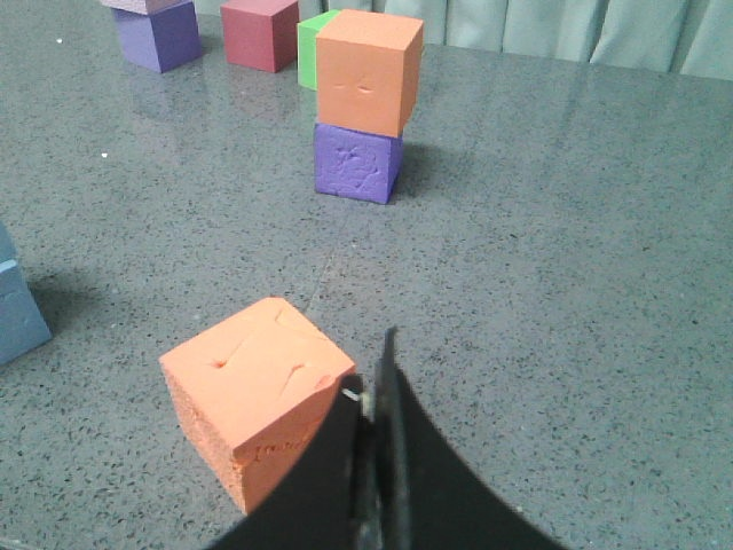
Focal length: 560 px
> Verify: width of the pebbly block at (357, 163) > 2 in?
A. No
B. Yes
B.
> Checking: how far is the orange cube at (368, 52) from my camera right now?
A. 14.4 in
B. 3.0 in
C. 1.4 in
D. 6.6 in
A.
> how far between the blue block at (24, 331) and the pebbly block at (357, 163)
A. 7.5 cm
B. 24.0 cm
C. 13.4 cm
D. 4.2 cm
B.
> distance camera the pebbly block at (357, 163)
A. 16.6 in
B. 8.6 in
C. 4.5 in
A.
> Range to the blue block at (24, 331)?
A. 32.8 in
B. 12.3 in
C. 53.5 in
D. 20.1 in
B.
